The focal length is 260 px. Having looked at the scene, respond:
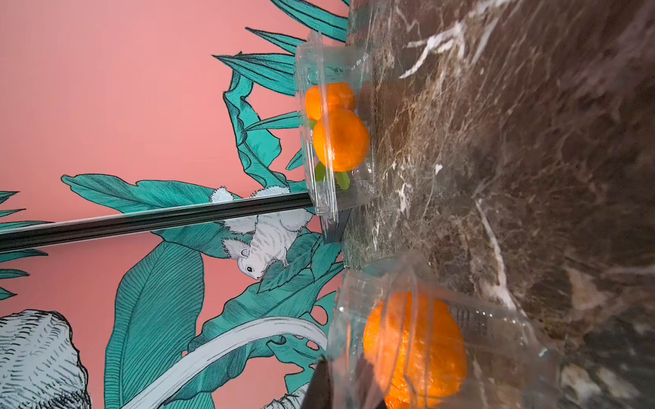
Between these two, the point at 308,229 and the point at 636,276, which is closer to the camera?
the point at 636,276

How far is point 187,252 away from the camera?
0.668 m

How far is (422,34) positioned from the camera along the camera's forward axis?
181 millimetres

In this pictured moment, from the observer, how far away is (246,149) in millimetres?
557

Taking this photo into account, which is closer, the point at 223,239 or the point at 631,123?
the point at 631,123

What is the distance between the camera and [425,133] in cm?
18.9

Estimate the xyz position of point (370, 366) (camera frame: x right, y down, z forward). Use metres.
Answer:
(0.015, 0.051, 0.085)

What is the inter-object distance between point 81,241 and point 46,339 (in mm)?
210

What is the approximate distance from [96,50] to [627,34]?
507mm

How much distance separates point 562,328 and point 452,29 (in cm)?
14.9

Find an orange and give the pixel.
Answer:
(415,346)

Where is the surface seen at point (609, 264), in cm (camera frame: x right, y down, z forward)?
(9.3, 1.9, 8.1)

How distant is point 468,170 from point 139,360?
70.8 centimetres

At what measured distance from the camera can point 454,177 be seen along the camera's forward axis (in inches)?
6.29

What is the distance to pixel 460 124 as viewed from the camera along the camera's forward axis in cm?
15.0

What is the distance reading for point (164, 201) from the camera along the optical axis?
0.659 m

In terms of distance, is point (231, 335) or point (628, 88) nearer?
point (628, 88)

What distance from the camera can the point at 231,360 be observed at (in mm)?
557
